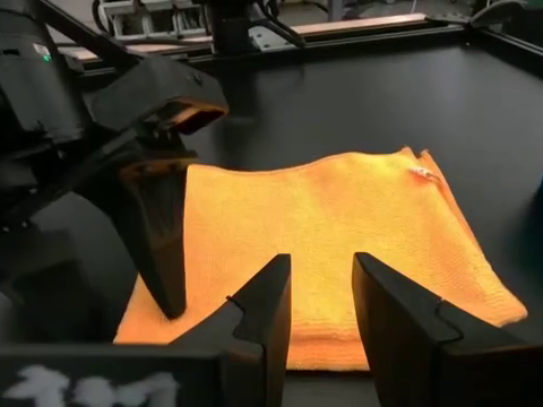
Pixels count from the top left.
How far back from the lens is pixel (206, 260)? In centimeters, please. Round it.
22 cm

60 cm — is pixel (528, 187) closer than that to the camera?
yes

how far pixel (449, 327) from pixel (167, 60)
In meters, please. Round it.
0.14 m

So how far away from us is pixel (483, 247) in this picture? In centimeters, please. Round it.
23 cm

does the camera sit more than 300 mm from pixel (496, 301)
no

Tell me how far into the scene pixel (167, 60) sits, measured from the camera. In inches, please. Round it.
6 in

